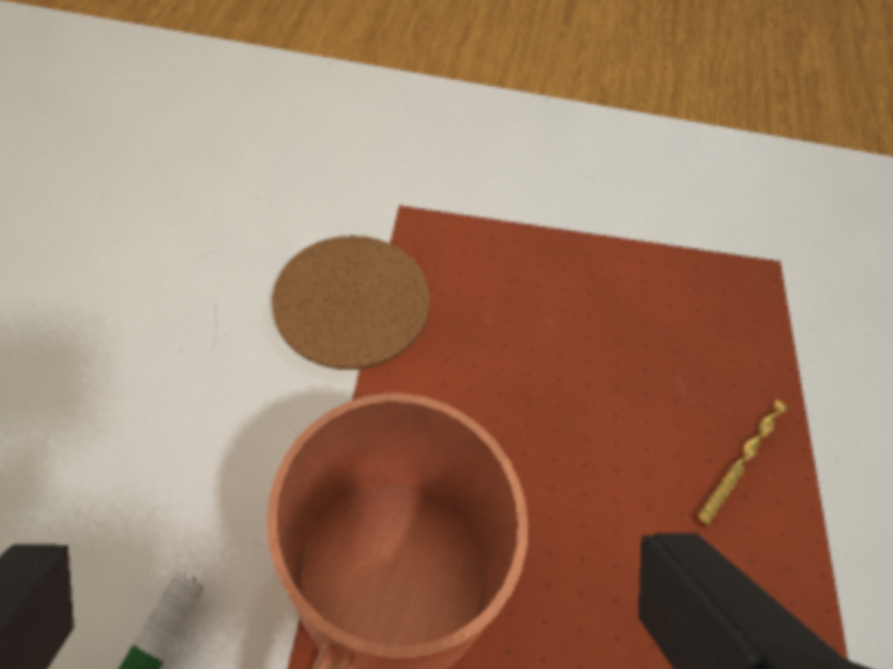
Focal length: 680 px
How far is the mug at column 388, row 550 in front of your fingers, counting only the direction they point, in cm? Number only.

17.7

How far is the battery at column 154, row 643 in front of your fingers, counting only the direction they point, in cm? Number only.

14.7

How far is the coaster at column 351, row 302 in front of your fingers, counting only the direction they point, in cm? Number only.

26.3

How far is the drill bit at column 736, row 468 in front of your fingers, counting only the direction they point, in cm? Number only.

19.4

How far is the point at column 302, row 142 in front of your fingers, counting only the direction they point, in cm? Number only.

35.3

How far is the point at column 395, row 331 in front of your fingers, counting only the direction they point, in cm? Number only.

25.0

